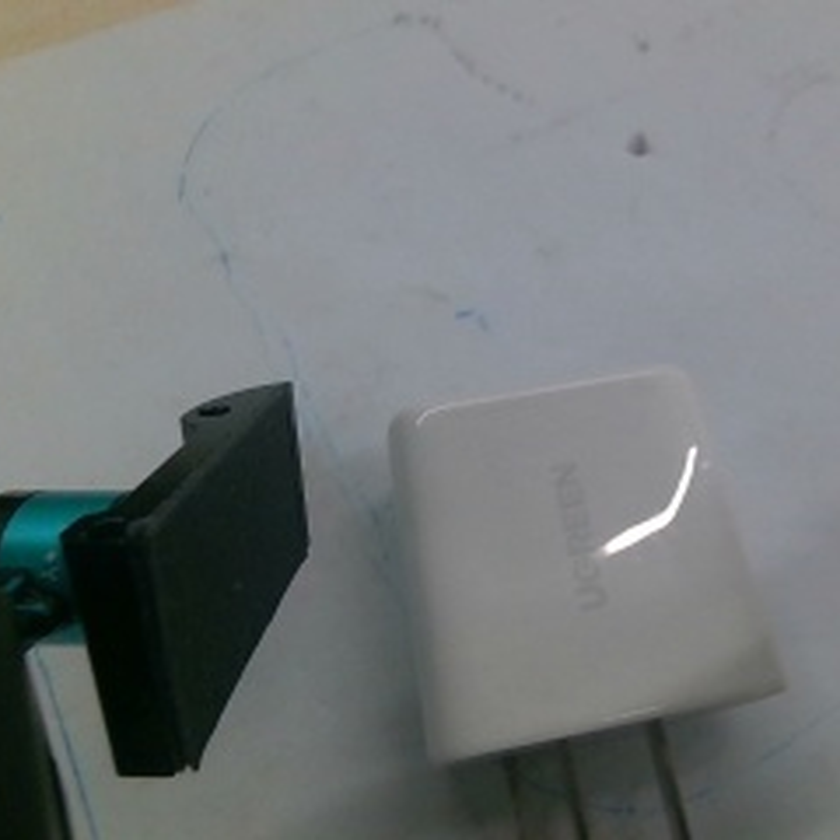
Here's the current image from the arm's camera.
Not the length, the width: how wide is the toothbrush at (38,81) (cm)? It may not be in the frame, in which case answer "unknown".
unknown
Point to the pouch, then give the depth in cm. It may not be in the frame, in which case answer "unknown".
unknown
the white USB charger at (579,561), width
In cm, please. It may not be in the frame, in which case answer "unknown".
4.4 cm
